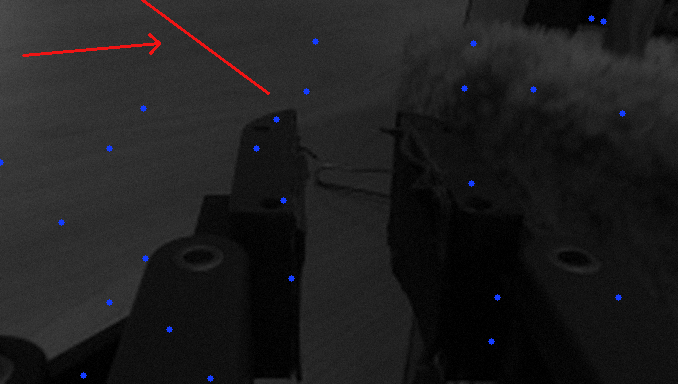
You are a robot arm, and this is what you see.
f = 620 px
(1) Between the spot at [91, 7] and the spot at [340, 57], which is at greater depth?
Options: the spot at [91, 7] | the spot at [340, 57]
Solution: the spot at [340, 57]
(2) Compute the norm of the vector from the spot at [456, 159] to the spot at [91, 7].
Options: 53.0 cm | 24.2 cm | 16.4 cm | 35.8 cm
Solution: 35.8 cm
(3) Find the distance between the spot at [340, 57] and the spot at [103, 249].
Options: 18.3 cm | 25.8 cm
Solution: 25.8 cm
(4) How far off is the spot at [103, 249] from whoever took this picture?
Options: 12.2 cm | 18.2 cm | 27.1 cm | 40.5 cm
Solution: 27.1 cm
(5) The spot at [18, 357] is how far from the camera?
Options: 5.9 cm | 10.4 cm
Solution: 5.9 cm
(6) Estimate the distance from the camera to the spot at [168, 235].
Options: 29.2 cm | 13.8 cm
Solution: 29.2 cm
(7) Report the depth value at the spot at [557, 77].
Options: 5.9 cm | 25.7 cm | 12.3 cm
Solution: 12.3 cm
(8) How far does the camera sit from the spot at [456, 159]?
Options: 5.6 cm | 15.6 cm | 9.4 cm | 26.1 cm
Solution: 9.4 cm
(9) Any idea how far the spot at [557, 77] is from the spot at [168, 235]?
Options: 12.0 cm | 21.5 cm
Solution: 21.5 cm
